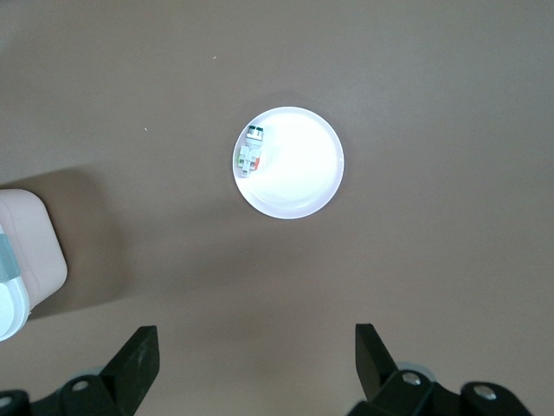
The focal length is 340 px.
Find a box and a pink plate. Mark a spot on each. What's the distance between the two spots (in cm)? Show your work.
Box: at (26, 251), depth ≈ 51.8 cm
Pink plate: at (302, 178), depth ≈ 57.6 cm
Offset in the image plane ≈ 45.1 cm
Depth offset = 57.6 - 51.8 = 5.8 cm
Total distance = √(offset in the image plane² + depth offset²) = √(45.1² + 5.8²) = 45.5 cm
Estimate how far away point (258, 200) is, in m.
0.58
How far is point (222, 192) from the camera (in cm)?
58.9
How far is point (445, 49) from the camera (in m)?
0.53
